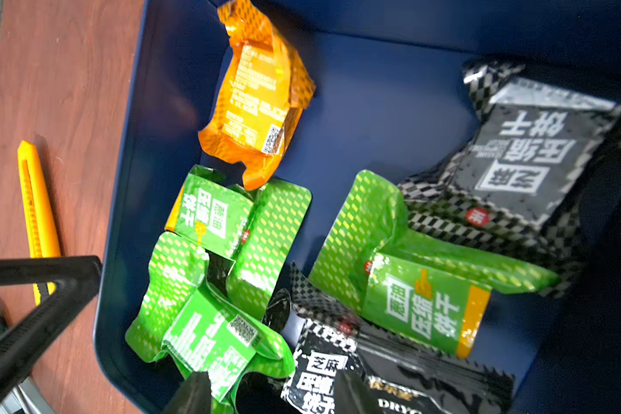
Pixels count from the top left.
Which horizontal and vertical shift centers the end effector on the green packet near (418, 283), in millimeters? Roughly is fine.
55 mm to the right, 18 mm up

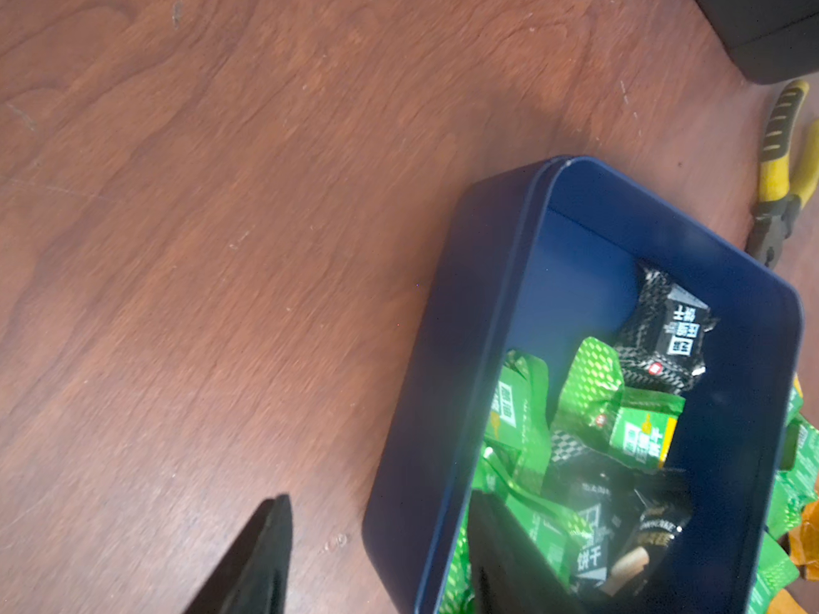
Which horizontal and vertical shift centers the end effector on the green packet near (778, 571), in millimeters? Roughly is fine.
274 mm to the right, 220 mm down

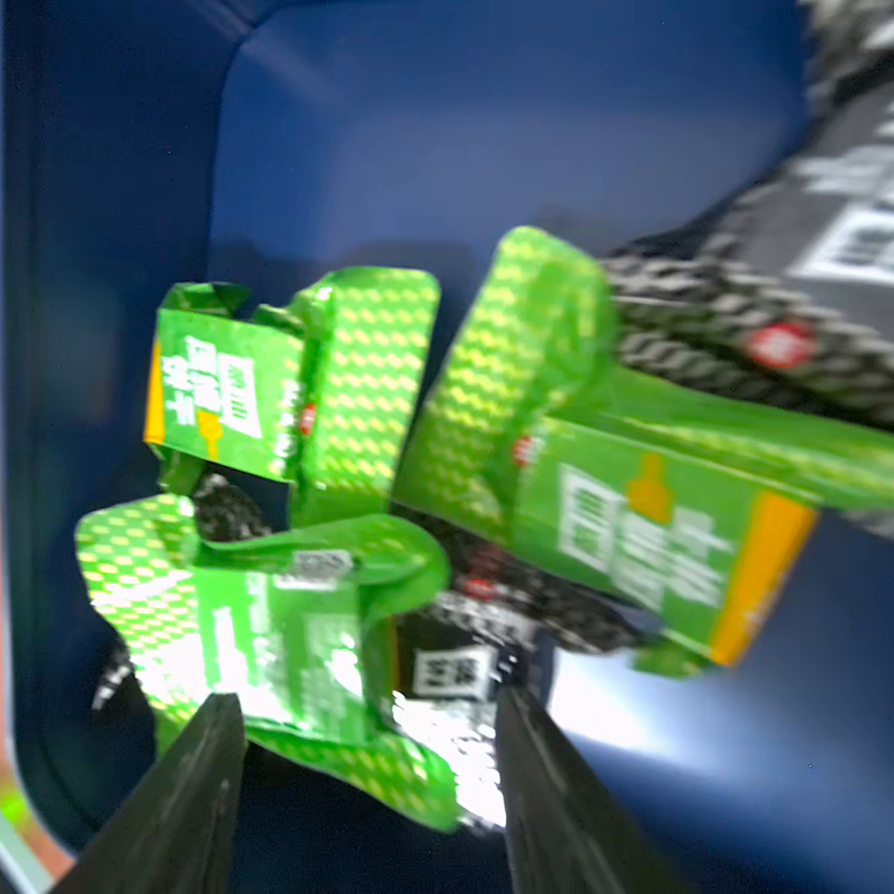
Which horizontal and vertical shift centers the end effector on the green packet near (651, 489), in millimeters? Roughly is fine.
45 mm to the right, 44 mm up

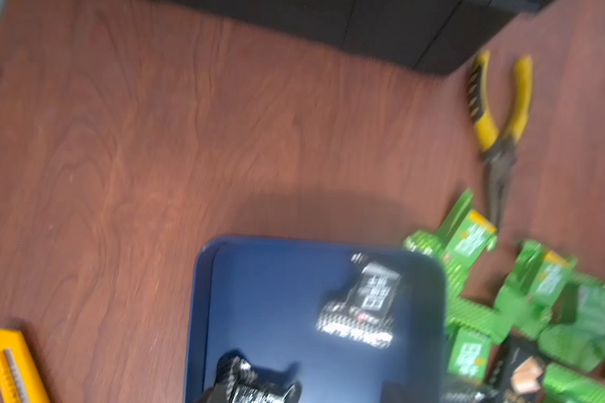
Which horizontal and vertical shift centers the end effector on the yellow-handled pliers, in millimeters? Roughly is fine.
183 mm to the right, 47 mm up

